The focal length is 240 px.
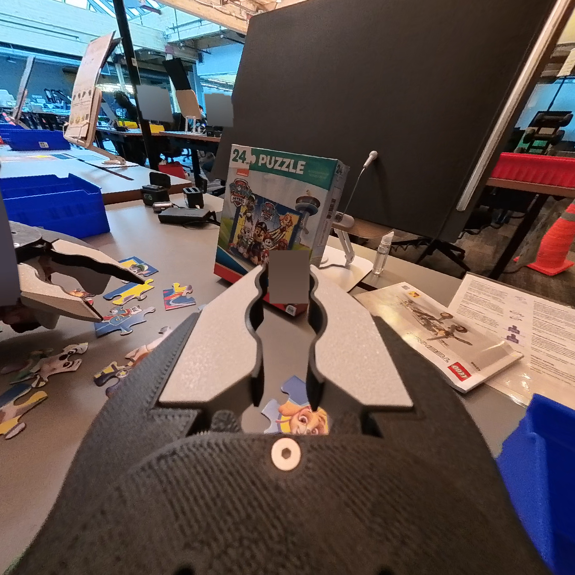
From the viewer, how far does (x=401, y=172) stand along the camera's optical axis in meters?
0.298

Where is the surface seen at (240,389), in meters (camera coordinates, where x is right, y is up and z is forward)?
(-0.013, -0.029, 0.068)

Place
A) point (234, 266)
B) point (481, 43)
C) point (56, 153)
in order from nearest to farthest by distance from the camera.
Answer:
point (481, 43), point (234, 266), point (56, 153)

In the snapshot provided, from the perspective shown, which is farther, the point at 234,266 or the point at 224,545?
the point at 234,266

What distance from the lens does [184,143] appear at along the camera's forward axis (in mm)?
2712

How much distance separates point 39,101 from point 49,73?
64.2 cm

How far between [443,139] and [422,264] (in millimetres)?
2004

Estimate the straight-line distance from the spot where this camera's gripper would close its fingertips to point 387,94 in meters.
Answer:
0.301

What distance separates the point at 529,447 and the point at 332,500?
0.178 metres

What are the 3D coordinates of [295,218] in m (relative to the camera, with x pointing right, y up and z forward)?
(0.010, 0.093, 0.325)

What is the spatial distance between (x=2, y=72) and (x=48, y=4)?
1471 millimetres

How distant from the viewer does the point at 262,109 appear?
0.426 meters

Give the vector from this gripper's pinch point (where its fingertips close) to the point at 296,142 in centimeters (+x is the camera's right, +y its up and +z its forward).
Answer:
(1.5, 21.7, 23.1)

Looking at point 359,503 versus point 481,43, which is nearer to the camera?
point 359,503

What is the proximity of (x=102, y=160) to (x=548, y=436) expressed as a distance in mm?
1731

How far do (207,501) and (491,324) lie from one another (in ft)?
1.551

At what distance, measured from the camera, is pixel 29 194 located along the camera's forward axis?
596mm

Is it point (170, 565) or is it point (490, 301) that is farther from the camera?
point (490, 301)

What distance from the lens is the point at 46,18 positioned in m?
4.340

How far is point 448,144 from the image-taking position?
269 millimetres

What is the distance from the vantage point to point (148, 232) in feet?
1.970

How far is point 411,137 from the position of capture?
290 mm

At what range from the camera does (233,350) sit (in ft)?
0.256

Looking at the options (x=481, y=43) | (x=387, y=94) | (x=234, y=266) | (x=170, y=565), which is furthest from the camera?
(x=234, y=266)

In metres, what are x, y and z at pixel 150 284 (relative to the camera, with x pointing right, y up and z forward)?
(-0.237, 0.005, 0.418)

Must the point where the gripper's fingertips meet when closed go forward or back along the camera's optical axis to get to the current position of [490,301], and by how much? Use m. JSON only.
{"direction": "forward", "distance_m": 0.277}

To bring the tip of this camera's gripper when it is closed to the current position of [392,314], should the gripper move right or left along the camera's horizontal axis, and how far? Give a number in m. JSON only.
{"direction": "right", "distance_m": 0.166}
